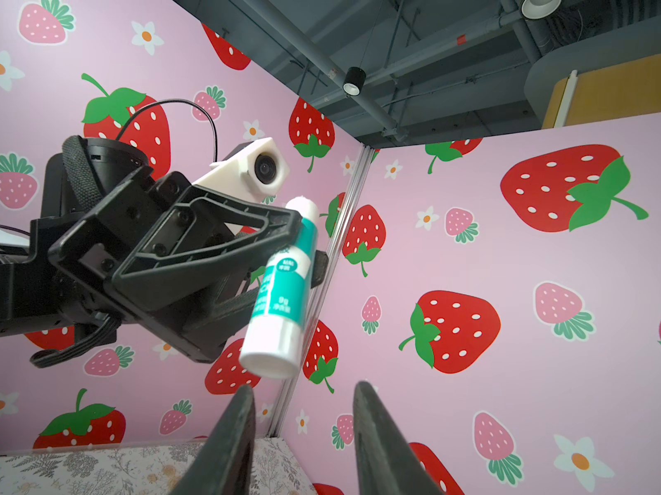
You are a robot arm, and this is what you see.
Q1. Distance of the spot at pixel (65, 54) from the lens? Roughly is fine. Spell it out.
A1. Four hundred ninety-four millimetres.

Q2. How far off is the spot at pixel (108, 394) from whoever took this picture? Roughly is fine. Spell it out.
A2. Six hundred twenty-seven millimetres.

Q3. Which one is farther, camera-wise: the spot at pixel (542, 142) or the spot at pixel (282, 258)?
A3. The spot at pixel (542, 142).

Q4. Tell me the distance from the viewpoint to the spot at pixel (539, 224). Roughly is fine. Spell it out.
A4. Five hundred eighty-eight millimetres.

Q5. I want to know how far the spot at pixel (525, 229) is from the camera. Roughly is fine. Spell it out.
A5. Six hundred two millimetres.

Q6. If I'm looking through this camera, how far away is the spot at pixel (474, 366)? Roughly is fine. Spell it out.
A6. Five hundred ninety-two millimetres.

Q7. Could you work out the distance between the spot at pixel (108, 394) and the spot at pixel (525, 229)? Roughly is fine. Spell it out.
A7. One thousand millimetres.

